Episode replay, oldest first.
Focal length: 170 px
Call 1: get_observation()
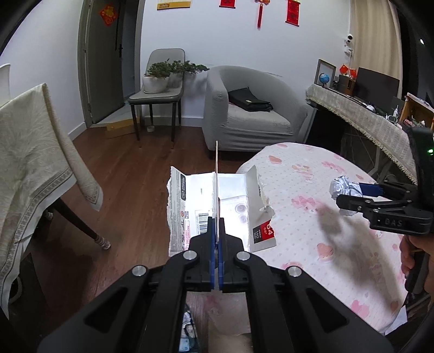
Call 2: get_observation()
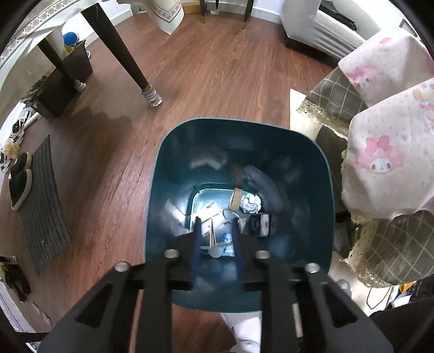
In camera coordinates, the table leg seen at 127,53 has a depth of 0.30 metres.
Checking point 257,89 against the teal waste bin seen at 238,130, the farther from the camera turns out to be point 257,89.
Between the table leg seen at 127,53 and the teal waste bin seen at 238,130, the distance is 0.39 metres.
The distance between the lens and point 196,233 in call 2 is 0.10 metres.
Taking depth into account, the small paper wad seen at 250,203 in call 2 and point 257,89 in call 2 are 0.47 metres apart.
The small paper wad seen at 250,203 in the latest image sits 0.42 metres from the camera.
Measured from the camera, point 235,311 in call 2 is 0.13 metres away.
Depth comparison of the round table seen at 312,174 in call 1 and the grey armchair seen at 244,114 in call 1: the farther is the grey armchair.
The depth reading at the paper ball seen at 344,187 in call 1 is 0.17 metres.
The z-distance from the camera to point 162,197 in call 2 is 0.21 metres.
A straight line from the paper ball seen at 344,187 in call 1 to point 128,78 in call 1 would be 3.13 metres long.
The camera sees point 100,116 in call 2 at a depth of 0.53 metres.
